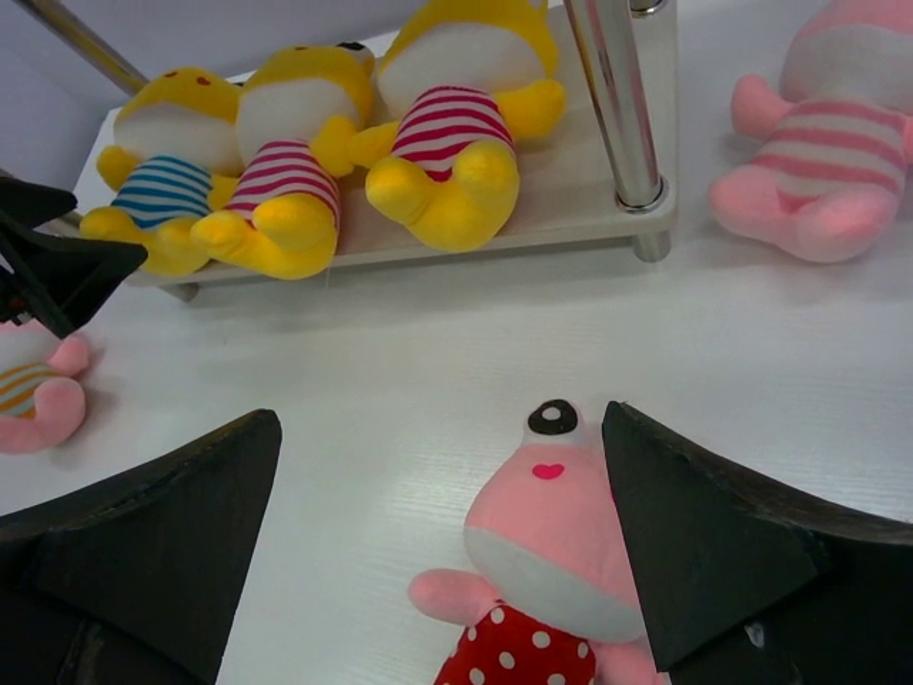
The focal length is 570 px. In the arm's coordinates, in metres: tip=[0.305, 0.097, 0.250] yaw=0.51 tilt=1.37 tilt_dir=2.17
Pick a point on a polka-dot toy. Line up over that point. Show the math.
Polka-dot toy: at (508, 648)
Going straight down, the gripper lands at: (572, 511)
Offset right in the picture ≈ -0.041 m
Offset up in the picture ≈ -0.057 m
Picture right, in the arm's axes = (cos(yaw), sin(yaw)) = (cos(0.51), sin(0.51)) = (0.873, 0.488)
Picture up, in the arm's axes = (-sin(yaw), cos(yaw)) = (-0.488, 0.873)
Move = offset right × picture right + offset up × picture up = -0.041 × (0.873, 0.488) + (-0.057) × (-0.488, 0.873) = (-0.008, -0.070) m
New position = tip + move = (0.305, 0.097) + (-0.008, -0.070) = (0.297, 0.027) m
Length of the move = √((-0.008)² + (-0.070)²) = 0.070 m
Lined up before the move (within 0.02 m)? 0.070 ≥ 0.02, so no
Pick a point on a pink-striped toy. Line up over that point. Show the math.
Pink-striped toy: at (819, 191)
Going straight down, the gripper lands at: (572, 511)
Offset right in the picture ≈ 0.144 m
Offset up in the picture ≈ 0.155 m
Picture right, in the arm's axes = (cos(yaw), sin(yaw)) = (cos(0.51), sin(0.51)) = (0.873, 0.488)
Picture up, in the arm's axes = (-sin(yaw), cos(yaw)) = (-0.488, 0.873)
Move = offset right × picture right + offset up × picture up = 0.144 × (0.873, 0.488) + 0.155 × (-0.488, 0.873) = (0.050, 0.206) m
New position = tip + move = (0.305, 0.097) + (0.050, 0.206) = (0.355, 0.303) m
Length of the move = √(0.050² + 0.206²) = 0.212 m
Lined up before the move (within 0.02 m)? 0.212 ≥ 0.02, so no
